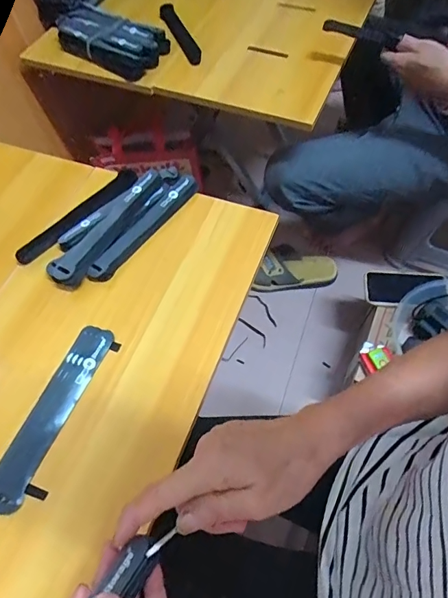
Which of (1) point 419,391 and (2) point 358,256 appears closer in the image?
(1) point 419,391

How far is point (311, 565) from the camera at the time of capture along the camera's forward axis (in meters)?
0.480

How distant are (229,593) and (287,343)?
608 mm

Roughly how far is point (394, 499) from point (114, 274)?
0.390 meters

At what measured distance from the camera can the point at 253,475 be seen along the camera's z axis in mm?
256

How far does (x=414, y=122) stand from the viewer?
30.19 inches

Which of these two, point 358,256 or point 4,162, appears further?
point 358,256

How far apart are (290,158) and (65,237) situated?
16.15 inches

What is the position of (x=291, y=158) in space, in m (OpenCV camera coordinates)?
(0.122, -0.252, 0.716)

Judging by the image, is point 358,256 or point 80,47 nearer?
point 80,47

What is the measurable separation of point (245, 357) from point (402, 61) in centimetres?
67.7

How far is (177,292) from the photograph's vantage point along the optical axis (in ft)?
1.652

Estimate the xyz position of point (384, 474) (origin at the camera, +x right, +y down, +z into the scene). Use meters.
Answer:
(0.151, 0.164, 0.383)

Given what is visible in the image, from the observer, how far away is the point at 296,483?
0.834ft

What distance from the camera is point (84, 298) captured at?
20.34 inches

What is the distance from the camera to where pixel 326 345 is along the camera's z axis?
1.001m

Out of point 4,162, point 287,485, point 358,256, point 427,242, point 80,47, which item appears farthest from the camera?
point 358,256

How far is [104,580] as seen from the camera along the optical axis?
0.829 feet

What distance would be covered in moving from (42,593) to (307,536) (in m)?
0.306

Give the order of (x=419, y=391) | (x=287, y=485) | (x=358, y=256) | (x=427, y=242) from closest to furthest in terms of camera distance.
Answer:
(x=287, y=485)
(x=419, y=391)
(x=427, y=242)
(x=358, y=256)

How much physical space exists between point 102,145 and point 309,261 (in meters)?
0.590

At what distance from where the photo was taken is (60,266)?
50.4 cm

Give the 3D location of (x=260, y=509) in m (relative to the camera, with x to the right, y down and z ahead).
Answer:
(0.022, 0.128, 0.251)
